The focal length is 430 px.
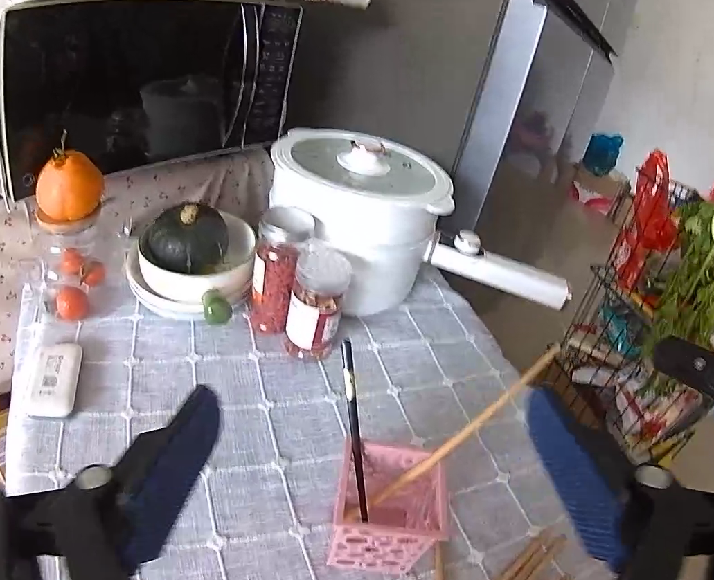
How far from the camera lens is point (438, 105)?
2.200 ft

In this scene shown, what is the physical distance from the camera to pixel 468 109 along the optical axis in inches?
25.15

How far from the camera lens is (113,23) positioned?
1.225ft

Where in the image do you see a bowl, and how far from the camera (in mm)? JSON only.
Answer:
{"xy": [190, 288], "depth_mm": 447}

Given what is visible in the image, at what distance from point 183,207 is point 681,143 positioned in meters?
2.794

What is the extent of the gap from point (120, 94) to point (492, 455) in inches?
24.52

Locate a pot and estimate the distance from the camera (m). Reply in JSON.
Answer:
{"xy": [370, 227], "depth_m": 0.471}

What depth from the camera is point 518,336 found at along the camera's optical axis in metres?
1.126

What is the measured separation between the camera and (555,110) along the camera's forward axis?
745 millimetres

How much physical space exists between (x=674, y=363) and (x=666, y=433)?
55.1 centimetres

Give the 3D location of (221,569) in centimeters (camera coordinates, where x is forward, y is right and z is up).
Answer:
(27.8, -11.2, -22.6)

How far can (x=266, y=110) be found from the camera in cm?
63.9

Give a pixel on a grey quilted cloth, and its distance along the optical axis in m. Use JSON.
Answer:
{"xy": [253, 435], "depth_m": 0.394}

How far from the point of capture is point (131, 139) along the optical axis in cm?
49.5

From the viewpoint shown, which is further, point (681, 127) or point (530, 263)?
point (681, 127)

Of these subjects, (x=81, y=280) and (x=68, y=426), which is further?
(x=81, y=280)

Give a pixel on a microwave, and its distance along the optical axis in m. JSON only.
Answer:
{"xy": [135, 82], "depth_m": 0.449}

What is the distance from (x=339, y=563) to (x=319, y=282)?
26.6 centimetres

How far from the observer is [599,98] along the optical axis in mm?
1041

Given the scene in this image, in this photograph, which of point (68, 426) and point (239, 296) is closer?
point (68, 426)

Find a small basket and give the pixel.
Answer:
(388,524)

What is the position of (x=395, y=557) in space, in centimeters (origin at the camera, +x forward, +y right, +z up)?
(28.1, 2.7, -20.6)
